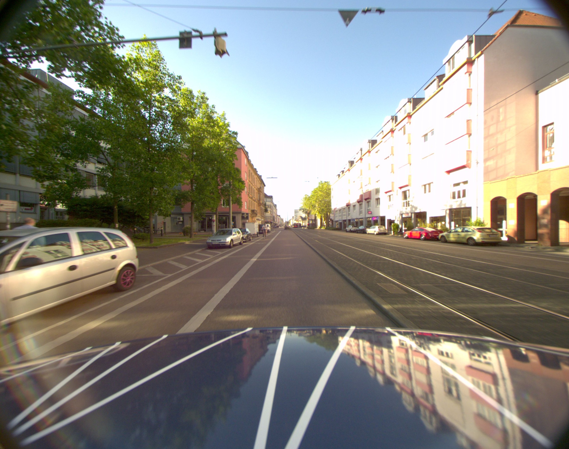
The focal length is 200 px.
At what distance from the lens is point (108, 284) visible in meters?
4.53

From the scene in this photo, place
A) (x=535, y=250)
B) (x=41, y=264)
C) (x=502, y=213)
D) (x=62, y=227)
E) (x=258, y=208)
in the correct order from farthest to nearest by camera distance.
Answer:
(x=258, y=208)
(x=502, y=213)
(x=62, y=227)
(x=535, y=250)
(x=41, y=264)

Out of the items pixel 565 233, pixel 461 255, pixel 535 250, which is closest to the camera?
pixel 461 255

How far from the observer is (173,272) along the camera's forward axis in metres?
7.53

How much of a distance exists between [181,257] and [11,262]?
8.36 meters

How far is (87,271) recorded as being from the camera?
4.00 meters

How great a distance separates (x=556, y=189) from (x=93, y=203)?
35454 millimetres

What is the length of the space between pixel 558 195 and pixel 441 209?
7.39 m

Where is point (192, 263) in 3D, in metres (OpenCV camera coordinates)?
(-4.24, 1.69, 9.11)

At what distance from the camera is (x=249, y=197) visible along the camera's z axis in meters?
45.5

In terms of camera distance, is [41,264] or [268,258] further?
[268,258]

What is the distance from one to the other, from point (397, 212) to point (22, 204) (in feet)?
139

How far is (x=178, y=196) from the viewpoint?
20.1 m

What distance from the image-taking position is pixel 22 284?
3.06m

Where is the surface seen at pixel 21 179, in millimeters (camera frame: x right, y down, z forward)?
(-23668, -4233, 17921)

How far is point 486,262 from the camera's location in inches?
281

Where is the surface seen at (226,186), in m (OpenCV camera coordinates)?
(-8.65, -5.93, 29.22)

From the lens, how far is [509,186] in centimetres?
1464

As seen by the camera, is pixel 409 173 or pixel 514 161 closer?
pixel 514 161

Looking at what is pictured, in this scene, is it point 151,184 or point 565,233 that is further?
point 565,233

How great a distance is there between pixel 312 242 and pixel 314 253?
179 inches

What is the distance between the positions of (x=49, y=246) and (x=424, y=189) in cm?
2975

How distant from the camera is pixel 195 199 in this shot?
18.8 metres
